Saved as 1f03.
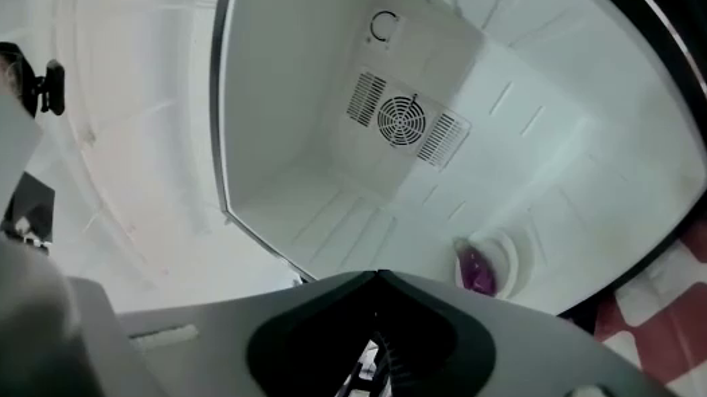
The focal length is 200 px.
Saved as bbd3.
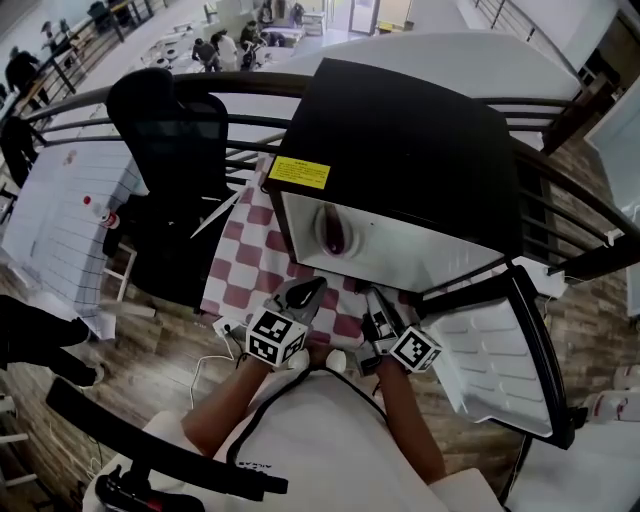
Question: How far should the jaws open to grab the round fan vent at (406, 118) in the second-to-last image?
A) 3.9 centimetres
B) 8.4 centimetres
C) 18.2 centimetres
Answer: B

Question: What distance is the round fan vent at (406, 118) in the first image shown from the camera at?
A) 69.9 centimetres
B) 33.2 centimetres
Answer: B

